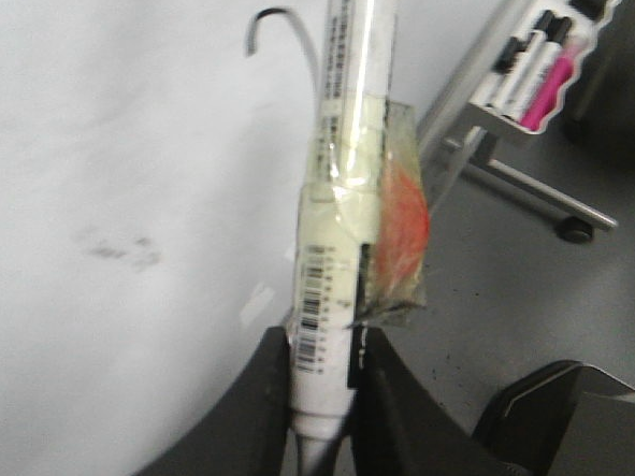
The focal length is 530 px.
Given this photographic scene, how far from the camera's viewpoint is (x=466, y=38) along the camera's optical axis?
0.291 meters

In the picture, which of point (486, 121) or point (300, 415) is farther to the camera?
point (486, 121)

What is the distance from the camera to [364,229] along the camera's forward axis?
0.092 metres

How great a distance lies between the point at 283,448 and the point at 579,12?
22.07 inches

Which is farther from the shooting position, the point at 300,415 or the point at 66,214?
the point at 66,214

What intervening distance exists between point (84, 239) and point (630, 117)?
1406 mm

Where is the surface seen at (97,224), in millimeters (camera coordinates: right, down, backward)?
(-74, -5, -181)

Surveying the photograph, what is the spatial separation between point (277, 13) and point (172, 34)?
47mm

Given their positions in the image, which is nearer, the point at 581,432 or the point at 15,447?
the point at 15,447

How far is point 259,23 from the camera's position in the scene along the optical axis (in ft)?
0.671

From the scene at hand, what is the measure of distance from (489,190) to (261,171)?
1.093 metres

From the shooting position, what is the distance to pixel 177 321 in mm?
210

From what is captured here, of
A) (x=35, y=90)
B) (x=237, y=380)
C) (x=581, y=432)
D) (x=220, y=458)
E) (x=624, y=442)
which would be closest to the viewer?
(x=220, y=458)

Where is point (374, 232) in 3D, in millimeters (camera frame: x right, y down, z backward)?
(10, -1, -93)

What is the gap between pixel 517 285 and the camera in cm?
113.4

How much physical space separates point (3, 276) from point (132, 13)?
9.3 centimetres

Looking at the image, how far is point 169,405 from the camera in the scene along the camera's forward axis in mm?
216

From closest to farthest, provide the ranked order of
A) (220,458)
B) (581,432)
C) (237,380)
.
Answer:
(220,458)
(237,380)
(581,432)

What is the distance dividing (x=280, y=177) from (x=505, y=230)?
1.053 meters

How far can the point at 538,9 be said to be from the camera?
50.5 centimetres

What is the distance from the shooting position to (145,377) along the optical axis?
0.206 m

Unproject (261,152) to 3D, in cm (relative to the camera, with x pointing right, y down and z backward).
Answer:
(-2.3, -3.6, -21.8)

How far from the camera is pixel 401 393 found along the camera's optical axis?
0.285 ft
